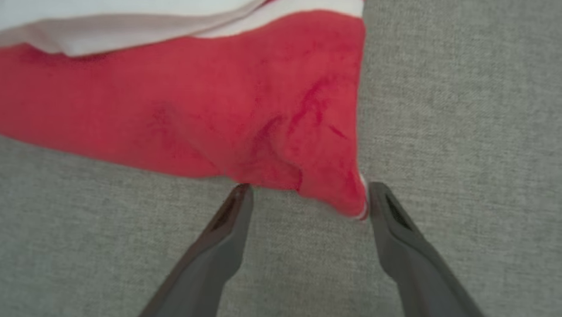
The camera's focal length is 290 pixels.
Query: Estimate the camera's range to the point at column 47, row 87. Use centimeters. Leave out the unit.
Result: 11.2
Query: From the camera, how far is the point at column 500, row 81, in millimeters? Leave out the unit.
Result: 112
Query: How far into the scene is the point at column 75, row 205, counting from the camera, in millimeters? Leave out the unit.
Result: 119
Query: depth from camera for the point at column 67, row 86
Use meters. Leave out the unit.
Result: 0.111
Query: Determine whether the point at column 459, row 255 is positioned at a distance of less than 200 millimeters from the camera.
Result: yes
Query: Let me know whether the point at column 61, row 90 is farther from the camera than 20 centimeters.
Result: no
